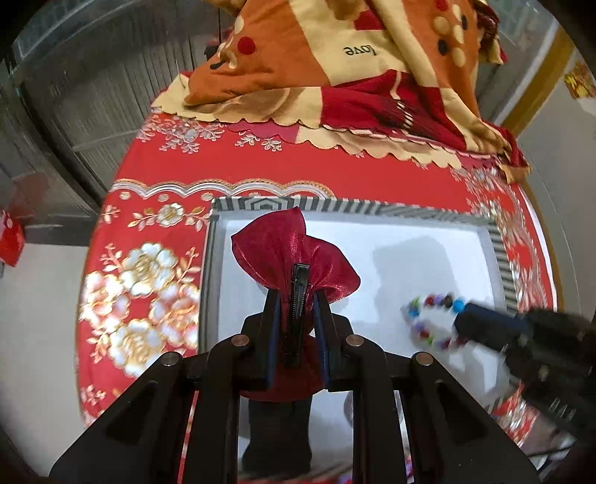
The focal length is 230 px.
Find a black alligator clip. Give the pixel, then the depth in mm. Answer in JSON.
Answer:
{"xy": [298, 309], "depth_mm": 110}

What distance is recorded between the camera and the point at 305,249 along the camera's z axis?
0.405ft

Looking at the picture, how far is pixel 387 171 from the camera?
0.865ft

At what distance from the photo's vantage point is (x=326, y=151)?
263 mm

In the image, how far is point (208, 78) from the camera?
26.8 centimetres

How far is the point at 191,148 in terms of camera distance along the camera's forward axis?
0.817ft

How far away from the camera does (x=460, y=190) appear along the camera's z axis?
10.76 inches

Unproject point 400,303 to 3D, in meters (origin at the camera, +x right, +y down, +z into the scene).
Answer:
(0.099, 0.056, 0.194)

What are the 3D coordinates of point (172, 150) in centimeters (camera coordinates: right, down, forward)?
(-15.5, -11.7, 24.5)

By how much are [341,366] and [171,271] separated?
177 mm

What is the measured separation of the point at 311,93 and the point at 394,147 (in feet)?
0.447

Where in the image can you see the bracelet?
(434, 319)

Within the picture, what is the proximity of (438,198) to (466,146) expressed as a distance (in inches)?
6.66

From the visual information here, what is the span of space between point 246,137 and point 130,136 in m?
0.633

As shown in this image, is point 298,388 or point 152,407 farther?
point 298,388

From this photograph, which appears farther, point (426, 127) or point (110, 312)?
point (426, 127)

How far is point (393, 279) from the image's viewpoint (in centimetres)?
20.4

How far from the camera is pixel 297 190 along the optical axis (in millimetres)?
236

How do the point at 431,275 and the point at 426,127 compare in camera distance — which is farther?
the point at 426,127

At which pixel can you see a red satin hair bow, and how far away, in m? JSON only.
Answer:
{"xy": [294, 257], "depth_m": 0.120}
